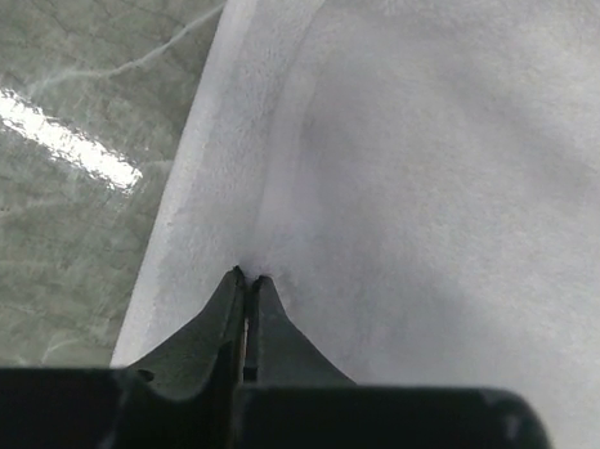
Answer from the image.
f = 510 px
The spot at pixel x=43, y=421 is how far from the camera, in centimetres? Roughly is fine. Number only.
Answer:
3
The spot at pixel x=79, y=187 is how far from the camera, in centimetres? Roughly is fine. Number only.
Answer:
15
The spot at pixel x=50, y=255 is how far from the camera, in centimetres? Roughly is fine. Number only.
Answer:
15
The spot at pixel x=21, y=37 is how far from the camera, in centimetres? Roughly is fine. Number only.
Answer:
13
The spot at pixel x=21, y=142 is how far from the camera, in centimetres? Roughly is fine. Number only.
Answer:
14
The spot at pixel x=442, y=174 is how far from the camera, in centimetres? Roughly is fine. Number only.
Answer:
16
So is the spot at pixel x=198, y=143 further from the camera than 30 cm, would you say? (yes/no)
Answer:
No
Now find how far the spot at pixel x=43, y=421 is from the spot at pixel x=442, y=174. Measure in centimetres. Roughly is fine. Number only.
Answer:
14
